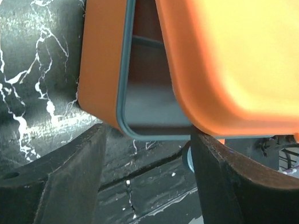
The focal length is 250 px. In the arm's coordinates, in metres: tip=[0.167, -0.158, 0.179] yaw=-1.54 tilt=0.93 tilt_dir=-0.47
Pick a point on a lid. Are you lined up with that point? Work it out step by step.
Lid: at (256, 47)
Where the gripper would land if it went straight down: (115, 119)
Gap right in the image ≈ 0.045 m
Gap up in the image ≈ 0.049 m
Image right, in the arm's axes = (cos(yaw), sin(yaw)) = (cos(-1.54), sin(-1.54)) = (0.031, -1.000)
Image up, in the arm's axes = (-sin(yaw), cos(yaw)) = (1.000, 0.031)
Move = gap right × image right + gap up × image up = 0.045 × (0.031, -1.000) + 0.049 × (1.000, 0.031) = (0.050, -0.043) m
Goal = tip + move = (0.167, -0.158) + (0.050, -0.043) = (0.217, -0.201) m
Length of the move = √(0.050² + (-0.043)²) = 0.066 m
Lined up (within 0.02 m)? 0.066 ≥ 0.02, so no
